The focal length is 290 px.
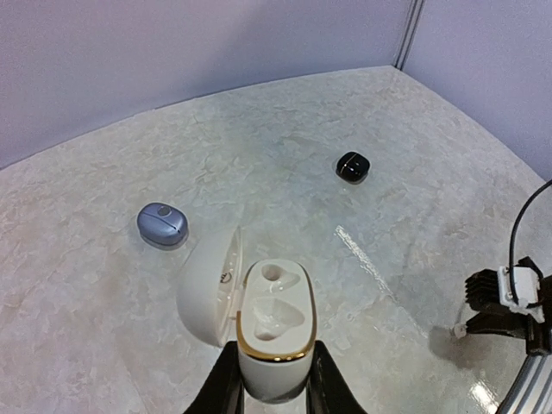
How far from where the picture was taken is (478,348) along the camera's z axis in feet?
0.886

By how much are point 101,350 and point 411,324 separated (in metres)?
0.338

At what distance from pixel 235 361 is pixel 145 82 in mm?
542

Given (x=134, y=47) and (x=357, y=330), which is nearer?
(x=357, y=330)

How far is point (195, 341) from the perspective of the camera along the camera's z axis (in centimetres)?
26.2

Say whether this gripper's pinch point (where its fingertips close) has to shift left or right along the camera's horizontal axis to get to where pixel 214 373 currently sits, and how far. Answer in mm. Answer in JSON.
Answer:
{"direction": "left", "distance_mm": 17}

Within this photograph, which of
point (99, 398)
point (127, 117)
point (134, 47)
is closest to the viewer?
point (99, 398)

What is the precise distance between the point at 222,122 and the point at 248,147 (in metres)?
0.084

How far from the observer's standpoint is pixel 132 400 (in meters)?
0.212

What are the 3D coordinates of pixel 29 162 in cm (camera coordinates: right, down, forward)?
(-43.3, -7.2, 39.5)

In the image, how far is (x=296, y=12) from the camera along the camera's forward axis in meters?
0.548

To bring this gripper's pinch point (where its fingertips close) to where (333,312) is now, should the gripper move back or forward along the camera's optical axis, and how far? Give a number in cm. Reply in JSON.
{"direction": "forward", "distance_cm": 20.5}

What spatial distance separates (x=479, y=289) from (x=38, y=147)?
26.85 inches

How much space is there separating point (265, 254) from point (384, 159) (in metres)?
0.283

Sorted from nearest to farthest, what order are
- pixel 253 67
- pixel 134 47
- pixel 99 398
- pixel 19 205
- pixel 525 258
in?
pixel 99 398 < pixel 525 258 < pixel 19 205 < pixel 134 47 < pixel 253 67

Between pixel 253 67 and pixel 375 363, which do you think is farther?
pixel 253 67

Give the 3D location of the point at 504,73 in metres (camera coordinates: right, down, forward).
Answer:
(0.627, -0.352, 0.575)

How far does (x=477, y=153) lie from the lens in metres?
0.549

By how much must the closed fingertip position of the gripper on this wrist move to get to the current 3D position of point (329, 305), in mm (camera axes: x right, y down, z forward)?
(61, 59, 210)

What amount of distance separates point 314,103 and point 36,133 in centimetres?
55.3

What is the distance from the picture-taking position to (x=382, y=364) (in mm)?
260

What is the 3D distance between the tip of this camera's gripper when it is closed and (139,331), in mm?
229

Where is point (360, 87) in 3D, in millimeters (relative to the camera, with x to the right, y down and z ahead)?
(216, -286, 667)

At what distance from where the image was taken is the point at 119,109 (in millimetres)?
488

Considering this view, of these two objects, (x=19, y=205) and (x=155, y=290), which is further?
(x=19, y=205)

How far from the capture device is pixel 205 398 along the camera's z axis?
0.198ft

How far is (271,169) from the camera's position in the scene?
43.4cm
